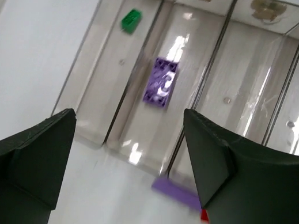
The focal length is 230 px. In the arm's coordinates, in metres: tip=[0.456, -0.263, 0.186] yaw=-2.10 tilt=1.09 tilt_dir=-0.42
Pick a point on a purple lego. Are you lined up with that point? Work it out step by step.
Purple lego: pixel (161, 81)
Going straight down, the gripper lands at: (159, 123)
Offset right in the image ≈ 0.006 m
Offset up in the image ≈ 0.055 m
Image right, in the arm's axes = (cos(yaw), sin(yaw)) = (cos(-2.10), sin(-2.10)) = (-0.505, -0.863)
Image up, in the arm's axes = (-sin(yaw), cos(yaw)) = (0.863, -0.505)
Move = offset right * image right + offset up * image up = 0.006 * (-0.505, -0.863) + 0.055 * (0.863, -0.505) = (0.044, -0.033) m
Goal = tip + move = (0.456, -0.263) + (0.044, -0.033) = (0.500, -0.296) m
Length of the move = sqrt(0.044^2 + (-0.033)^2) = 0.055 m
Lined up (within 0.02 m)? 0.055 >= 0.02, so no
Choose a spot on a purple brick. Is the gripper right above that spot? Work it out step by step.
Purple brick: pixel (177, 192)
Going straight down, the gripper lands at: (159, 123)
Offset right in the image ≈ 0.023 m
Offset up in the image ≈ -0.084 m
Image right, in the arm's axes = (cos(yaw), sin(yaw)) = (cos(-2.10), sin(-2.10)) = (-0.505, -0.863)
Image up, in the arm's axes = (-sin(yaw), cos(yaw)) = (0.863, -0.505)
Move = offset right * image right + offset up * image up = 0.023 * (-0.505, -0.863) + (-0.084) * (0.863, -0.505) = (-0.084, 0.023) m
Goal = tip + move = (0.456, -0.263) + (-0.084, 0.023) = (0.372, -0.240) m
Length of the move = sqrt((-0.084)^2 + 0.023^2) = 0.087 m
Lined up (within 0.02 m)? 0.087 >= 0.02, so no
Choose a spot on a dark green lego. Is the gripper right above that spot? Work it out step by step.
Dark green lego: pixel (130, 20)
Going straight down, the gripper lands at: (159, 123)
Offset right in the image ≈ -0.036 m
Offset up in the image ≈ 0.148 m
Image right, in the arm's axes = (cos(yaw), sin(yaw)) = (cos(-2.10), sin(-2.10)) = (-0.505, -0.863)
Image up, in the arm's axes = (-sin(yaw), cos(yaw)) = (0.863, -0.505)
Move = offset right * image right + offset up * image up = -0.036 * (-0.505, -0.863) + 0.148 * (0.863, -0.505) = (0.146, -0.044) m
Goal = tip + move = (0.456, -0.263) + (0.146, -0.044) = (0.602, -0.307) m
Length of the move = sqrt(0.146^2 + (-0.044)^2) = 0.152 m
Lined up (within 0.02 m)? 0.152 >= 0.02, so no
